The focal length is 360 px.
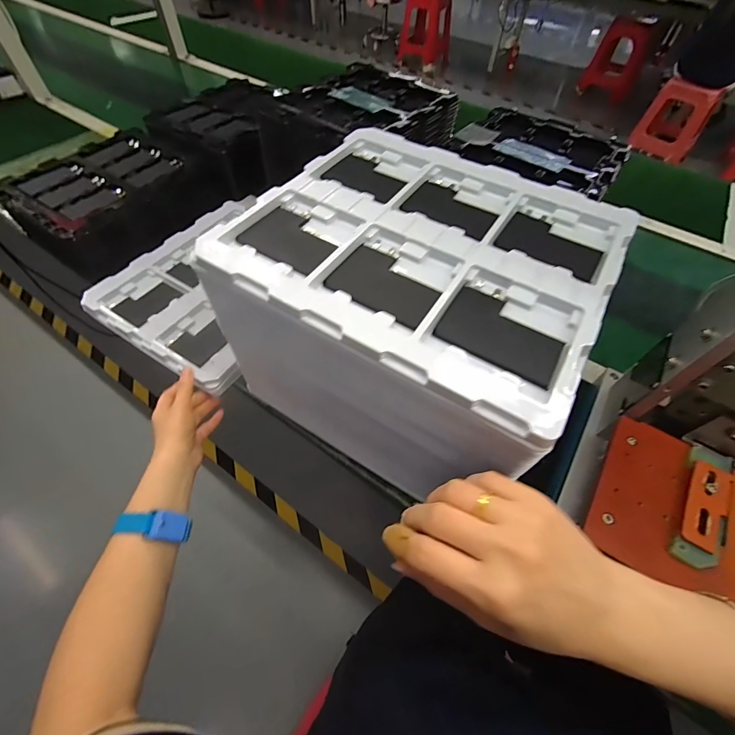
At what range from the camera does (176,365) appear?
489 millimetres

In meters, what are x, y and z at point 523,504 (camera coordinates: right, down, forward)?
(0.088, 0.077, 0.204)

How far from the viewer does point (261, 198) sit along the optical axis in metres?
0.35

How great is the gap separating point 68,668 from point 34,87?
50.80 inches

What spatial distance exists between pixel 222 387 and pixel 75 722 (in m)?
0.32

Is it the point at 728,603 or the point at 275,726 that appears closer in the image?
the point at 728,603

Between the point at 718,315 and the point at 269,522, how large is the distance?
1.10 meters

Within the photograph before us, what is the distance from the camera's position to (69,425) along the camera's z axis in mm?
1219

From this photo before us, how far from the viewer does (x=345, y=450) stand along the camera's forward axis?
0.44 m

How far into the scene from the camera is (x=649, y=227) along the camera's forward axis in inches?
27.60

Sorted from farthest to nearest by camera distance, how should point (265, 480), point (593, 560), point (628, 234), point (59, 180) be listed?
point (265, 480) > point (59, 180) > point (628, 234) > point (593, 560)

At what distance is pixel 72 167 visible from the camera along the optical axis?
2.051 feet

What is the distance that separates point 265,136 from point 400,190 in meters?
0.33

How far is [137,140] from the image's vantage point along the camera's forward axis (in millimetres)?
684

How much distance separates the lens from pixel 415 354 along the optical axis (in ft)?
0.82

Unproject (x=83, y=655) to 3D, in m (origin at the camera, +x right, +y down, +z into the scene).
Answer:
(-0.215, 0.218, 0.274)

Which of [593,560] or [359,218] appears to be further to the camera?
[359,218]

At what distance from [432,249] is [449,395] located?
0.14 meters

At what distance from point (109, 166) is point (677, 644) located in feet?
2.90

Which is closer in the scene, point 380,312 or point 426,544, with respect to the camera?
point 426,544

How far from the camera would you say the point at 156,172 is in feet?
2.08

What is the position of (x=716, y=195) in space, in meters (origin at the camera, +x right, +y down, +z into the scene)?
(0.789, -0.389, 0.818)

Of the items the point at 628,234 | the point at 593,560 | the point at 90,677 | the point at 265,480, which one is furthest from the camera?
the point at 265,480
